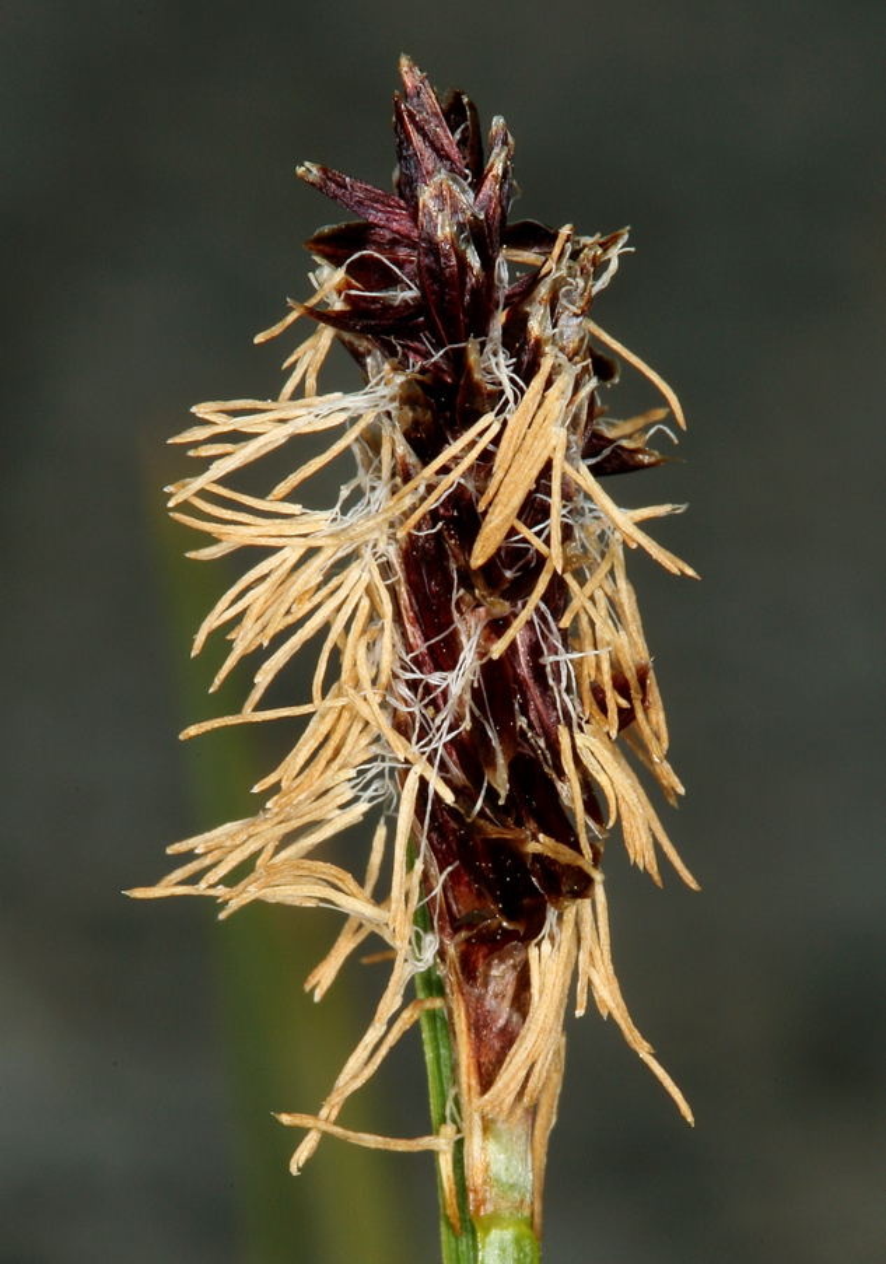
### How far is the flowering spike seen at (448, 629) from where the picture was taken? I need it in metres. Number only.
0.027

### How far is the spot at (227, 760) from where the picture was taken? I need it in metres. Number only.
0.033

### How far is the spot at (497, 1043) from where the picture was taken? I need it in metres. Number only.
0.027

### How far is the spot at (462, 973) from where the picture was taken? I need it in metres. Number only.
0.028

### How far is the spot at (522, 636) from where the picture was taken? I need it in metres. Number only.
0.027

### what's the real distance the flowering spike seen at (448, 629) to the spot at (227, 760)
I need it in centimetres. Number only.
0.8

